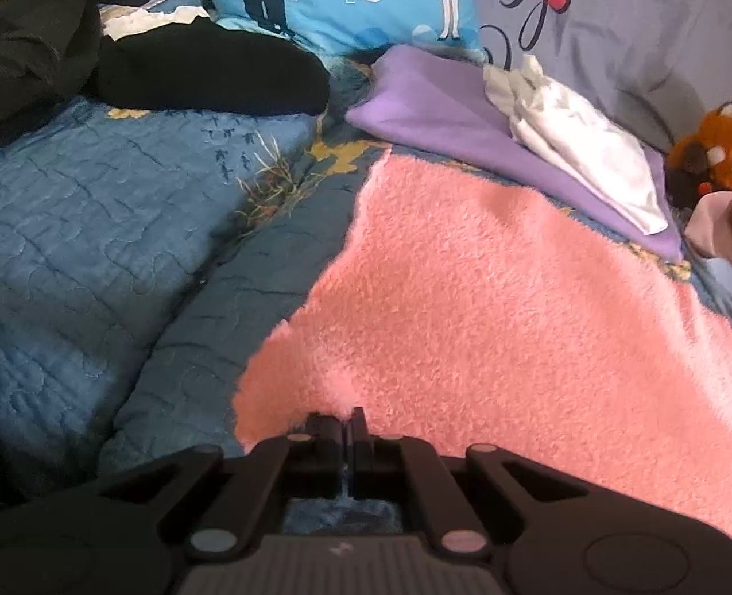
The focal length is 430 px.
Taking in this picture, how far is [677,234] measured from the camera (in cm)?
40.4

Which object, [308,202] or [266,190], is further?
[266,190]

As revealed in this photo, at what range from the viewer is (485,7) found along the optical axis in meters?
0.584

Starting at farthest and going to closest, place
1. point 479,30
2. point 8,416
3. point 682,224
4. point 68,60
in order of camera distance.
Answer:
point 479,30
point 682,224
point 68,60
point 8,416

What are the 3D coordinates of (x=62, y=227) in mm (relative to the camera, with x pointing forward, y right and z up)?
(252, -222, 54)

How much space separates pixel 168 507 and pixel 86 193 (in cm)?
30.2

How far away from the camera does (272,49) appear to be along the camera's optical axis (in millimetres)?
440

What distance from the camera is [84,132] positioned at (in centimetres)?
30.2

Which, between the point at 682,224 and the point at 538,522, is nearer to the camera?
the point at 538,522

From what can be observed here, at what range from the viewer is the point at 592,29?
541mm

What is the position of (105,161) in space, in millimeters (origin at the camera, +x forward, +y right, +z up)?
(293, -214, 116)

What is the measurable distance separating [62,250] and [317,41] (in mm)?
424

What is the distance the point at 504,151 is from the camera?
399 mm

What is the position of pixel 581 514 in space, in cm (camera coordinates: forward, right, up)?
(6.3, 4.0, -3.9)

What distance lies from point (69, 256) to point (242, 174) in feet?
0.559

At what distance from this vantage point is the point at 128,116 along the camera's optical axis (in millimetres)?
329

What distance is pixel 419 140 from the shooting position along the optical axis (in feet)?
1.323

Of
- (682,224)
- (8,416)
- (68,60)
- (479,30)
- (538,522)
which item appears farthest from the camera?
(479,30)

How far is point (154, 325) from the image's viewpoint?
0.270 m

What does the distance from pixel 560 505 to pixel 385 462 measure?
4.3cm

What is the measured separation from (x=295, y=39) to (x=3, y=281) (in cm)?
46.3

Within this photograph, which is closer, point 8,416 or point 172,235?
point 8,416

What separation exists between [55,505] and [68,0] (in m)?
0.517
